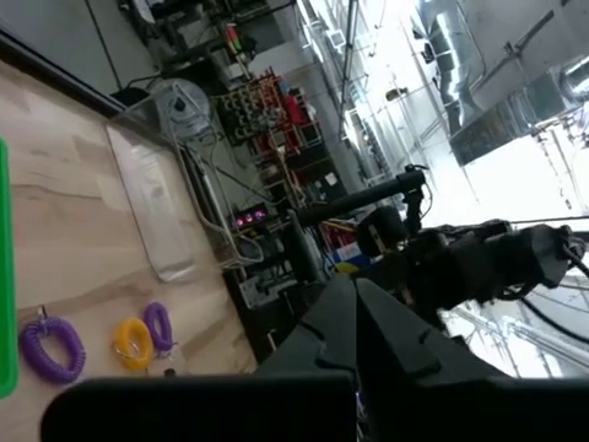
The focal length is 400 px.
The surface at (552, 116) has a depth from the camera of 88 in.
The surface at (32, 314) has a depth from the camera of 14 in.
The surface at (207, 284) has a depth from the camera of 30 in.
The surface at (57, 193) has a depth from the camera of 18 in.
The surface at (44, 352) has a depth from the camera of 13 in.
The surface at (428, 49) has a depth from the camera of 140 in.
